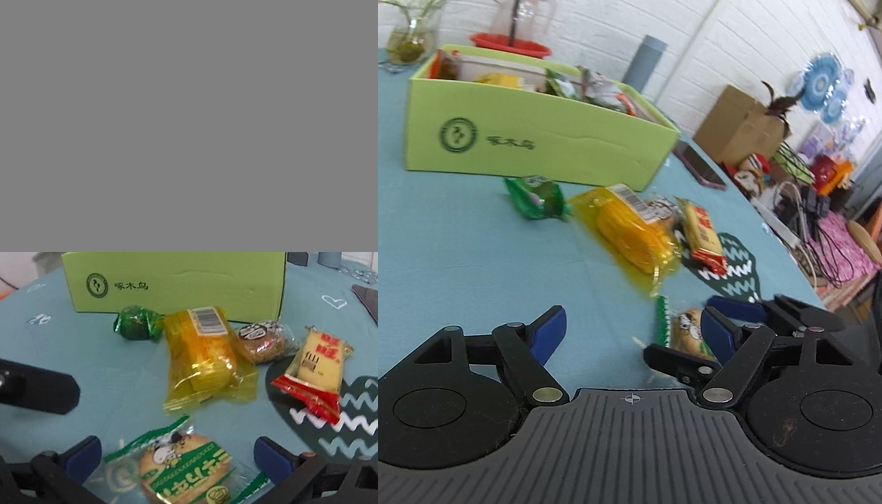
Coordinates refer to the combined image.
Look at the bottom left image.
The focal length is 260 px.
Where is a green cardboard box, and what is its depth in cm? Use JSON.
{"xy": [175, 285], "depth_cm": 27.8}
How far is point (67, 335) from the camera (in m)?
0.296
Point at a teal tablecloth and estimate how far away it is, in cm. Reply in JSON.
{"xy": [110, 368], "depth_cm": 23.5}
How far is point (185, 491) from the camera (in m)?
0.109
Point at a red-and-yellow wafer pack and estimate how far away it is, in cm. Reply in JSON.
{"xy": [315, 368], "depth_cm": 18.0}
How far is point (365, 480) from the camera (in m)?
0.071
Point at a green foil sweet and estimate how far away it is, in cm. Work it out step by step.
Pixel: (135, 324)
Edge pixels: (134, 341), (143, 308)
Apparent span = √((143 − 134)² + (341 − 308)²) = 34 px
Physical span ≈ 3.5 cm
Distance from the camera = focal length × physical span / apparent span = 260 × 3.5 / 34 = 26.8 cm
